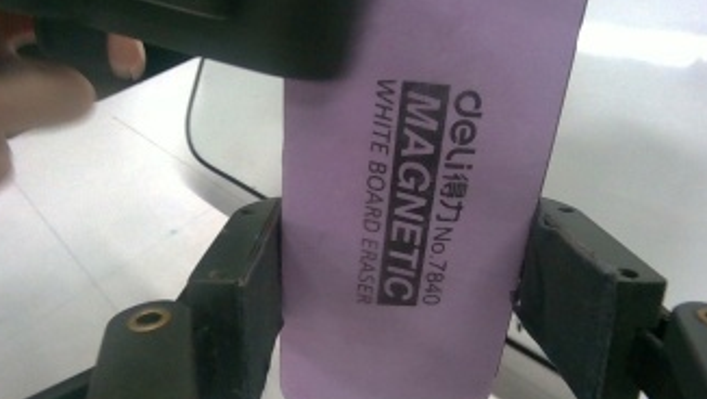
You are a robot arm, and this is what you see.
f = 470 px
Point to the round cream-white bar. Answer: Not found.
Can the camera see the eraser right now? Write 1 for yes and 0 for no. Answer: 1
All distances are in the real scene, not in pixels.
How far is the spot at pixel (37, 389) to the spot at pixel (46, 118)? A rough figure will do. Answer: Roughly 149mm.
